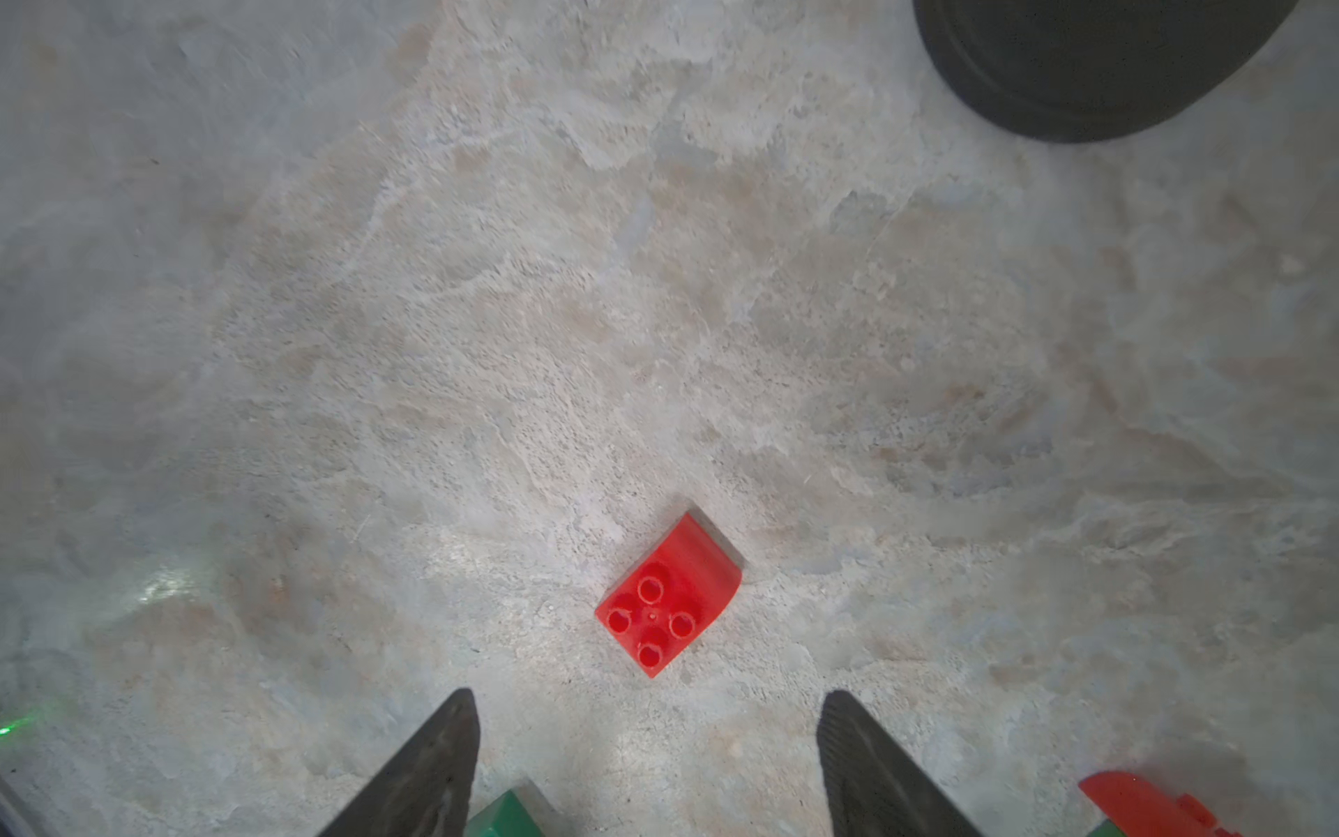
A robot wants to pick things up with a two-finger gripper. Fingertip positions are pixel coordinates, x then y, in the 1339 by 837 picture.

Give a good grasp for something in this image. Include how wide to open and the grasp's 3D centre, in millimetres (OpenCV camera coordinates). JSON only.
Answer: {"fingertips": [[621, 534], [716, 644]], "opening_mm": 54, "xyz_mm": [6, 56, 184]}

